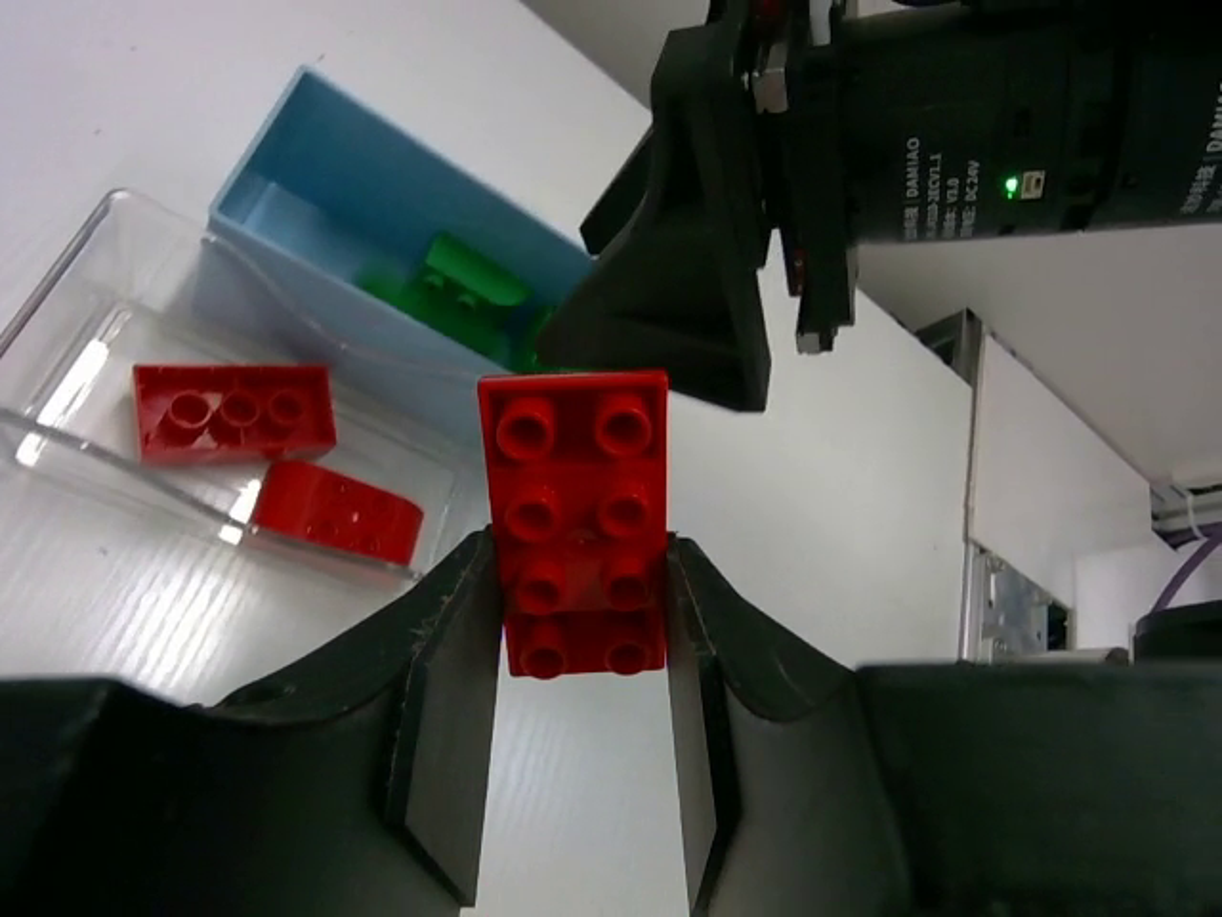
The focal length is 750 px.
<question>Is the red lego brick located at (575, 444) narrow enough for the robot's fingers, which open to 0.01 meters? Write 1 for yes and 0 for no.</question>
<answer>0</answer>
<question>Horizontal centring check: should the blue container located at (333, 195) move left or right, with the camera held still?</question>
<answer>Right</answer>
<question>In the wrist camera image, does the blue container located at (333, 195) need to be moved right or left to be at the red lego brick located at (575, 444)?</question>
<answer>Right</answer>
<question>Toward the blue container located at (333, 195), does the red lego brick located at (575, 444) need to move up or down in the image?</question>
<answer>Up</answer>
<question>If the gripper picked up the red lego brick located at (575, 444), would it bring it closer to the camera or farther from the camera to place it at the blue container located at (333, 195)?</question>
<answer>Farther</answer>
